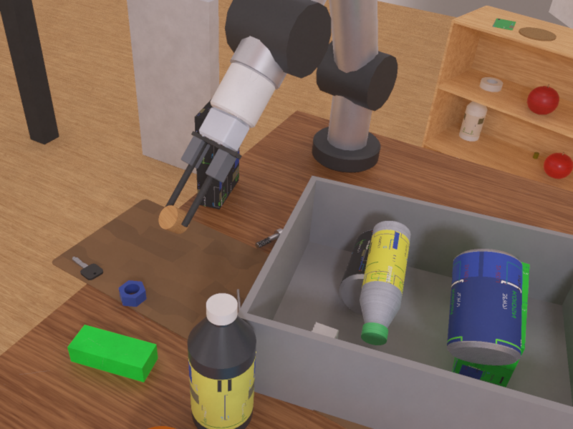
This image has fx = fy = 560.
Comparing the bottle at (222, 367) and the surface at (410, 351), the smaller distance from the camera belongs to the bottle at (222, 367).
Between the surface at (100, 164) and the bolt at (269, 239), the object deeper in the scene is the surface at (100, 164).
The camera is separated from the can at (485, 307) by 0.58 meters.
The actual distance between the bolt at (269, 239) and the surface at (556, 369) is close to 0.43 meters.
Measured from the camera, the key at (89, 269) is 0.81 meters away.
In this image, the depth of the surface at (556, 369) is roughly 0.72 meters.
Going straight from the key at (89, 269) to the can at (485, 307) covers 0.54 meters.
